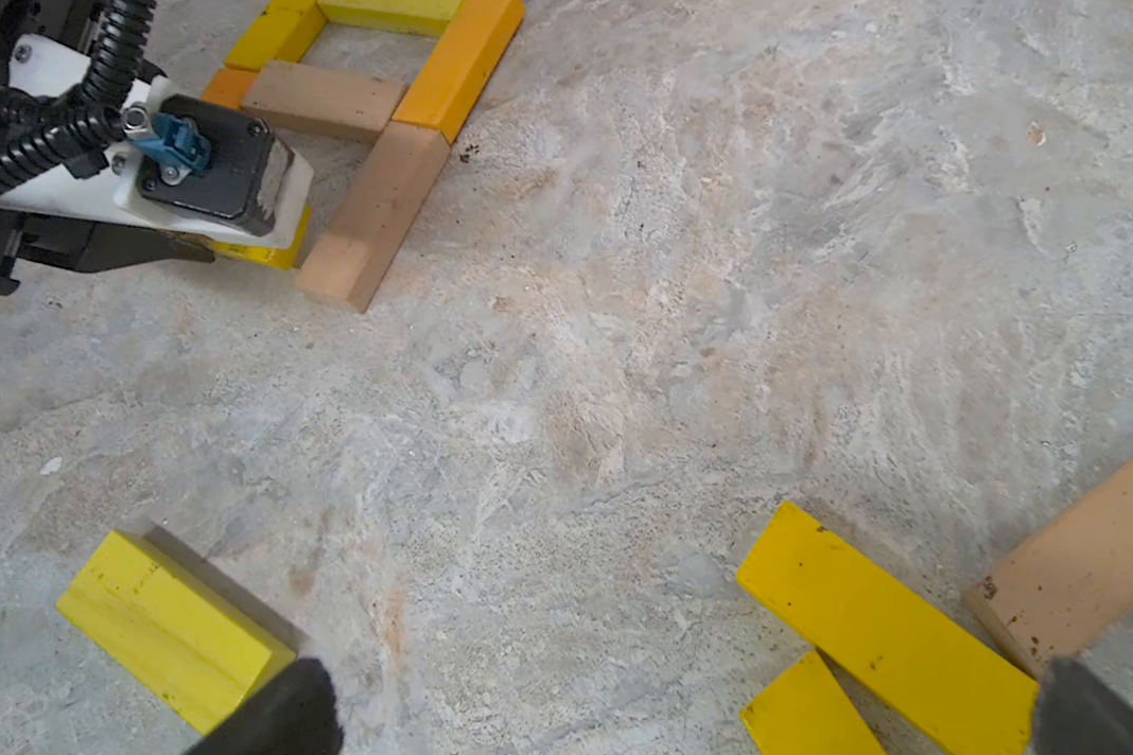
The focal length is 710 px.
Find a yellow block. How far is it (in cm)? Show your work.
Pixel: (890, 639)
Opposite edges: (865, 684), (926, 601)
Apparent size = sqrt((926 - 865)^2 + (684 - 601)^2) = 103 px
Actual size ≈ 3.0 cm
Distance = focal length * actual size / apparent size = 710 * 3.0 / 103 = 20.7 cm
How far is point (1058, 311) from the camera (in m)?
0.271
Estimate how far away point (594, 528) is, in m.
0.260
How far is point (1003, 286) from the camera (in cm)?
27.9
